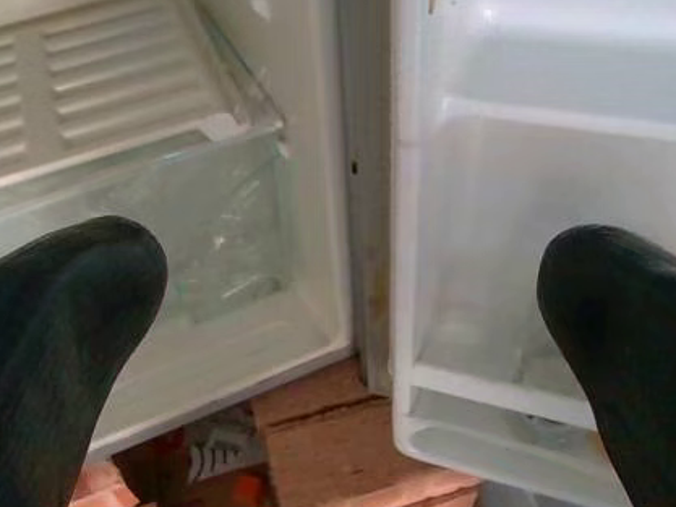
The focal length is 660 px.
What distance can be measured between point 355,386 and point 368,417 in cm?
3.2

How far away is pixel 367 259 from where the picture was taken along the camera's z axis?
18.99 inches

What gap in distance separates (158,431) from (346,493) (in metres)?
0.175

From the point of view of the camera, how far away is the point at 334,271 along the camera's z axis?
1.724ft

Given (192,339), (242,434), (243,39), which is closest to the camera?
(243,39)

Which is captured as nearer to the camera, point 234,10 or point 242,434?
point 234,10

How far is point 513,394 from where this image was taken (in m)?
0.439

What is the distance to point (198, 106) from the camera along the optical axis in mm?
491

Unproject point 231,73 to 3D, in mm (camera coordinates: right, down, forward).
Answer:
(-86, -145, 519)

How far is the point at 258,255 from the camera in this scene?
2.044 feet

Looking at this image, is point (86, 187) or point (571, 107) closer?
point (571, 107)

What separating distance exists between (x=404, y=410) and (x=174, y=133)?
25.8cm

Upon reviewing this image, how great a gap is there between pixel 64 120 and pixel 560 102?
0.369 m

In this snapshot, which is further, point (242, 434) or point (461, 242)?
point (242, 434)

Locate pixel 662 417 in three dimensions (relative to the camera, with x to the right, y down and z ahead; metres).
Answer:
(0.037, 0.019, 0.078)

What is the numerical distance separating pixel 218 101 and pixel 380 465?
350mm

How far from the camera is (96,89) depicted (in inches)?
19.97

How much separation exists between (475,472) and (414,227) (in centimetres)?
24.4

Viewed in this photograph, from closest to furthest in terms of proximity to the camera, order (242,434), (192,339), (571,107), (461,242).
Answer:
1. (571,107)
2. (461,242)
3. (192,339)
4. (242,434)

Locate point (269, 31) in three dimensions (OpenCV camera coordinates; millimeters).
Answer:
(-47, -152, 442)

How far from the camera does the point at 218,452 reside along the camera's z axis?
2.562 feet

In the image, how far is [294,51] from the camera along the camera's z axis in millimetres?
412

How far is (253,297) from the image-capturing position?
654 mm
